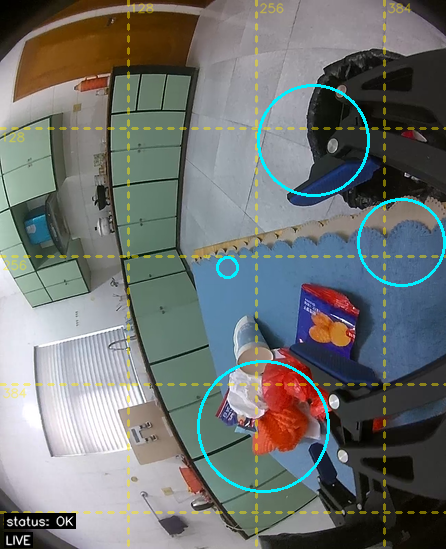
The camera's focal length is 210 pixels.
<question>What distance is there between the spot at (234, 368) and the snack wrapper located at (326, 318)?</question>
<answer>353 millimeters.</answer>
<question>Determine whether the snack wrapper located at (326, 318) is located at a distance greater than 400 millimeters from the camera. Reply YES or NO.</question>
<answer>NO.</answer>
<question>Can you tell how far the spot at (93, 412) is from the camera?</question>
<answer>1443 millimeters.</answer>
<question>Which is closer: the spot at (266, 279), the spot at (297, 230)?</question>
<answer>The spot at (297, 230).</answer>
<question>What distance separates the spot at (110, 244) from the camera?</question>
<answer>2623 millimeters.</answer>
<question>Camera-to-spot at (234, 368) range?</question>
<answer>467 millimeters.</answer>
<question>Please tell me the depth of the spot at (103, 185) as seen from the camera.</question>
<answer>1787 millimeters.</answer>
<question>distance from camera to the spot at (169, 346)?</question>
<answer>1691 millimeters.</answer>
